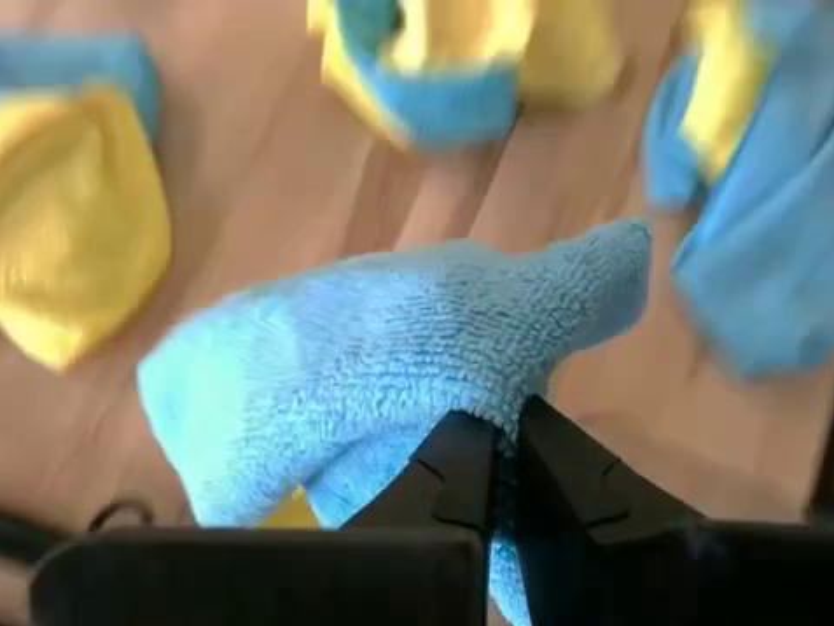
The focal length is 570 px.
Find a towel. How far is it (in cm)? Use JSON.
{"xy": [773, 264], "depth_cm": 39.8}
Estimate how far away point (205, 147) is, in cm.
37.4
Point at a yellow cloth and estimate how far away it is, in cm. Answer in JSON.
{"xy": [28, 228], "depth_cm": 30.2}
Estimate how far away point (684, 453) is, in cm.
41.4
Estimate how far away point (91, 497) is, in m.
0.334
